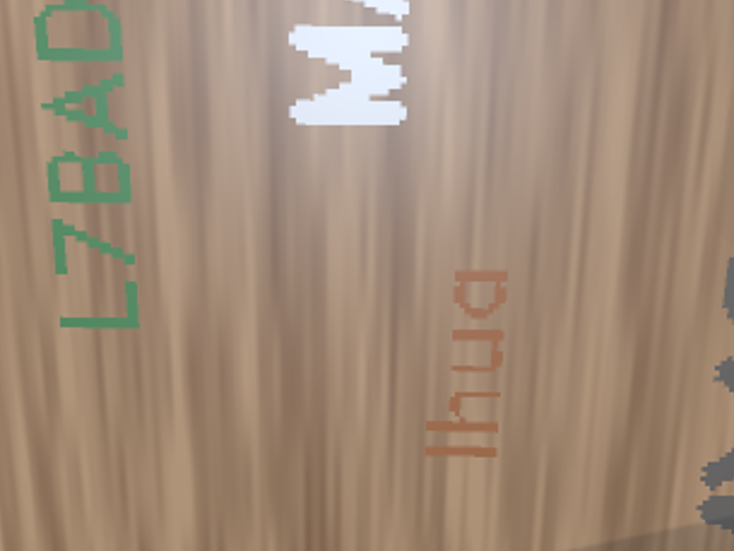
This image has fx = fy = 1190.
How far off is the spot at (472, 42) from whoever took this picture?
That's 13.1 cm.

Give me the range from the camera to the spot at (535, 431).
Roughly 14.8 cm.

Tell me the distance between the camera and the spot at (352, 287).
The depth is 14.2 cm.

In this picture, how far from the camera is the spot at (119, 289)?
The camera is 14.2 cm from the spot at (119, 289).

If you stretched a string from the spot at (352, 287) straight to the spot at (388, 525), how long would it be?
The distance is about 3.3 cm.

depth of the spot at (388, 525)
About 15.3 cm from the camera.

